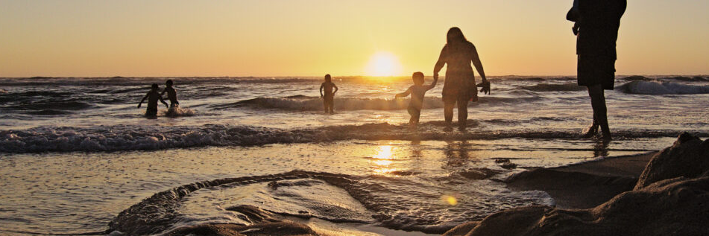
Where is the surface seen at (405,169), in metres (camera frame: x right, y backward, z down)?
(0.44, -5.11, 0.43)

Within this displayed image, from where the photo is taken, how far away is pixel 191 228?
2.80 m

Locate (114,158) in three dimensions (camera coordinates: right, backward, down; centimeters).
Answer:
(-240, -642, 42)

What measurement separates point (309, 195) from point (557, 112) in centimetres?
1082

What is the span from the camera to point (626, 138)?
7.10 m

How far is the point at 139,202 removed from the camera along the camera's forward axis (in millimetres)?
3968

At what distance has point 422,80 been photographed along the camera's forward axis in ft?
33.1

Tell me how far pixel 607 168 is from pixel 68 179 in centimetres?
420

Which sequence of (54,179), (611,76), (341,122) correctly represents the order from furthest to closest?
(341,122) > (611,76) > (54,179)

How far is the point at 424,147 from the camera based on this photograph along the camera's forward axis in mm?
6866

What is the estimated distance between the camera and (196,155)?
6683mm

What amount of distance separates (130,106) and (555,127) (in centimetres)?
1507

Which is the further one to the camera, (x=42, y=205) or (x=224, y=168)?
(x=224, y=168)

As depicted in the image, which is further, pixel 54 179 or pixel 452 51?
pixel 452 51

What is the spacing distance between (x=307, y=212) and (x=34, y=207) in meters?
1.70

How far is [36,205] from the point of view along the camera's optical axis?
401 cm

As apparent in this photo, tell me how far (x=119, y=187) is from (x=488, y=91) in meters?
5.77

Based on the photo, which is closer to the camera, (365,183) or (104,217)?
(104,217)

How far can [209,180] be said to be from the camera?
4.73 meters

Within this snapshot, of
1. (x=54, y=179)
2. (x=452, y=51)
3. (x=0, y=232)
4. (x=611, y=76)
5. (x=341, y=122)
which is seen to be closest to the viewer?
(x=0, y=232)

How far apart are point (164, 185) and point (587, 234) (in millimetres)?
3313

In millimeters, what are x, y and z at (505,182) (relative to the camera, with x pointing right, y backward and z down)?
(1101, -4351, 470)

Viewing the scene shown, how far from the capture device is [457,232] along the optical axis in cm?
276
